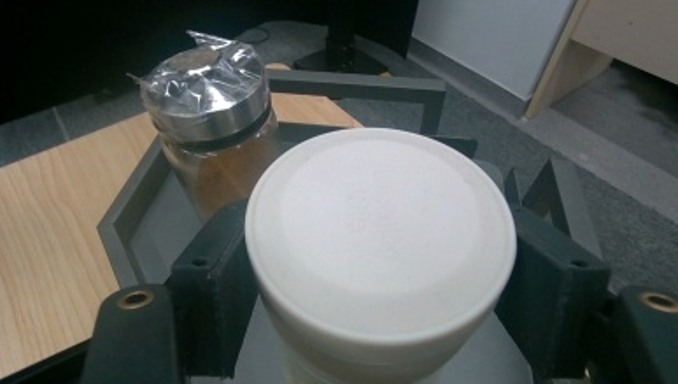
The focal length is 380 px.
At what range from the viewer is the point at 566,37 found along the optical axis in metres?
1.370

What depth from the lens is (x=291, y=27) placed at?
1976 mm

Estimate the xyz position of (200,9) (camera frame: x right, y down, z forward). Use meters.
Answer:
(-0.568, -0.748, 1.564)

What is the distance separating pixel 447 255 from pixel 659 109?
211.4 cm

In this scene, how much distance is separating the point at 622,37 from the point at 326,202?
1557mm

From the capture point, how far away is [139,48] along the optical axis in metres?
1.498

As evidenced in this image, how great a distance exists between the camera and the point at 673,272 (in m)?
1.124

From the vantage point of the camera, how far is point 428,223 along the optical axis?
0.271 feet

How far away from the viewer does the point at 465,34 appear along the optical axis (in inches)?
65.00

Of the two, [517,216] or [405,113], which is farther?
[405,113]

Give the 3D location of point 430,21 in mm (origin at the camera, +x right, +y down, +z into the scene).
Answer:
(417, -777, 1754)

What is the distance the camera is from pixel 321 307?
0.231 ft

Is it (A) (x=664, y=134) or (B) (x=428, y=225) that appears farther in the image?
(A) (x=664, y=134)

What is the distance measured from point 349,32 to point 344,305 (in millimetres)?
1790

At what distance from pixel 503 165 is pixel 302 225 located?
1.461 meters

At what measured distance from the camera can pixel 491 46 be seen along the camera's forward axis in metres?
1.587

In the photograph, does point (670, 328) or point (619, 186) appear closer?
point (670, 328)

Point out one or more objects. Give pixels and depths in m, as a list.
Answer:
- white lid [381,234]: 0.081 m
